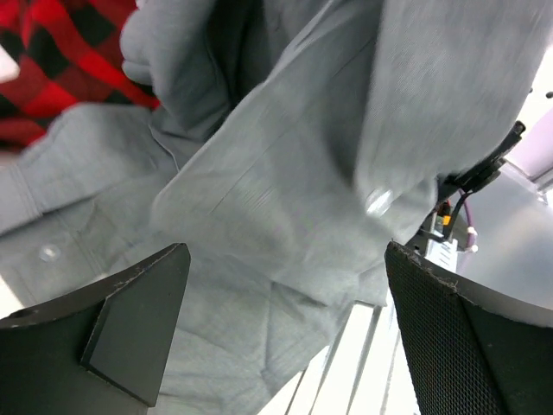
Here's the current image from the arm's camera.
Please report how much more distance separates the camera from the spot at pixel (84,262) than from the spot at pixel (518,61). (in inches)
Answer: 5.3 inches
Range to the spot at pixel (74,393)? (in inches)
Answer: 2.9 inches
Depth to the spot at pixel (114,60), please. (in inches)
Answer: 14.5 inches
